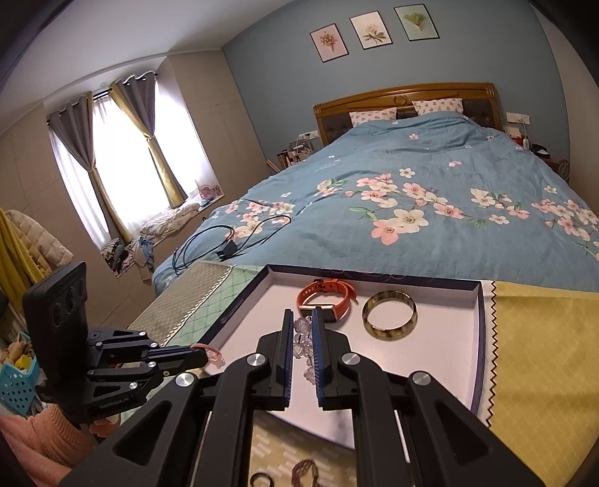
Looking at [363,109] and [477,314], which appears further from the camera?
[363,109]

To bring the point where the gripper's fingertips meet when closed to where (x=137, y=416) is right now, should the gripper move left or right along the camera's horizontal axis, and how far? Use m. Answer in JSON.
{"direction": "left", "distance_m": 0.051}

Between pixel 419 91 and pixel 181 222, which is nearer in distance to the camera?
pixel 419 91

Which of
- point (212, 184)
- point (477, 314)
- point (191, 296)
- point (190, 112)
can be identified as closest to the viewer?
point (477, 314)

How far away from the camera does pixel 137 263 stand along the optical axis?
169.1cm

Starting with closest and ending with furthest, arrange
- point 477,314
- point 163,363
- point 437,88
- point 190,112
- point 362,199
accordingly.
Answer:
point 163,363, point 477,314, point 362,199, point 437,88, point 190,112

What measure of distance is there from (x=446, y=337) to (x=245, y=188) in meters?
2.733

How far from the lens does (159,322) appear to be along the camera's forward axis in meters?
0.370

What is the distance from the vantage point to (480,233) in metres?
0.385

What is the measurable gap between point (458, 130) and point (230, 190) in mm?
2315

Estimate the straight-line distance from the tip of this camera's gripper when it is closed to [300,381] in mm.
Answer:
113

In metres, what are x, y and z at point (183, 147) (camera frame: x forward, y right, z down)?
(2.192, -1.360, -1.301)

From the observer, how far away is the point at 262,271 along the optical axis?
34.6 cm

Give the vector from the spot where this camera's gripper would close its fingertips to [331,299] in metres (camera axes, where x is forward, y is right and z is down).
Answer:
(0.160, 0.038, 0.015)

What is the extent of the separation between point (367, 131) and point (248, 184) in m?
1.599

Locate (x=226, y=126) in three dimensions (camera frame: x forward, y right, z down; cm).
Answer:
(227.7, -87.0, -156.7)

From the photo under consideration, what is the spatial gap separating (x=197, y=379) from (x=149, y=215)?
2.642 meters

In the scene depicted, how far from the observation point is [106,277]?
1444mm

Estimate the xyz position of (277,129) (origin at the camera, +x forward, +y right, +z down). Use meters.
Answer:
(2.463, -0.285, -1.569)

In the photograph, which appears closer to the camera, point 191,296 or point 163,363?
point 163,363

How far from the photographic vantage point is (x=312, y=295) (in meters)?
0.307

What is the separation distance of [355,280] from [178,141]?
2739mm

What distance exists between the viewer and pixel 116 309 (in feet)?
4.941

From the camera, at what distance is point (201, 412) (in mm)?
62

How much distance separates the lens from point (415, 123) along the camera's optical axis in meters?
1.359

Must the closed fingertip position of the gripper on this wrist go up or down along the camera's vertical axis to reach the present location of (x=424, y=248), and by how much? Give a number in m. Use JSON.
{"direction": "up", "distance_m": 0.059}

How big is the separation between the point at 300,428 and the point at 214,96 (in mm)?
2970
